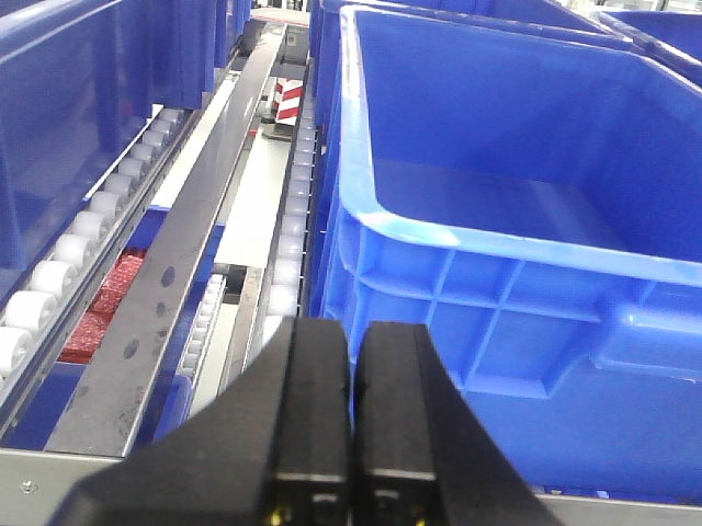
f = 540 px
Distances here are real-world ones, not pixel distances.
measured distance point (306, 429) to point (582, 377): 19.1 cm.
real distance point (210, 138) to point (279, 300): 24.2 cm.
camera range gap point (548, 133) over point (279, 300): 17.6 cm.
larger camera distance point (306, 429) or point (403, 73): Point (403, 73).
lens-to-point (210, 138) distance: 56.2 cm.
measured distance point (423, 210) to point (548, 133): 16.7 cm.
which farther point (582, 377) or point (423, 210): Point (423, 210).
